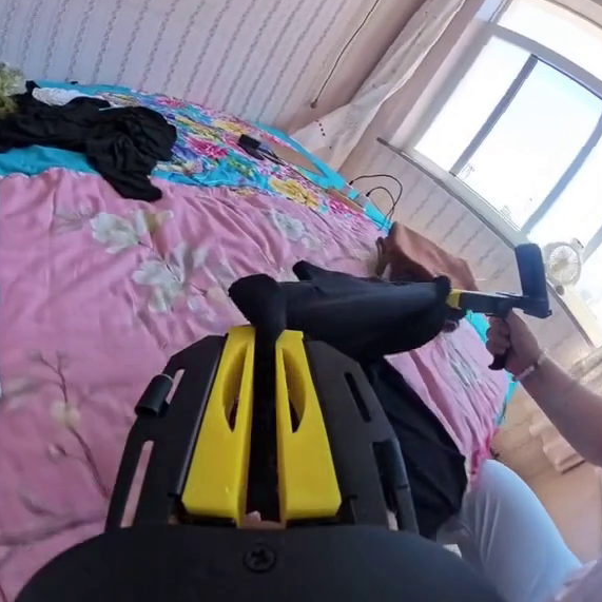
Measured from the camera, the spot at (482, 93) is 1668 millimetres away.
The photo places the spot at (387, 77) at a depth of 1762 millimetres.
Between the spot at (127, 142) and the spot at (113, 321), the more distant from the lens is the spot at (127, 142).
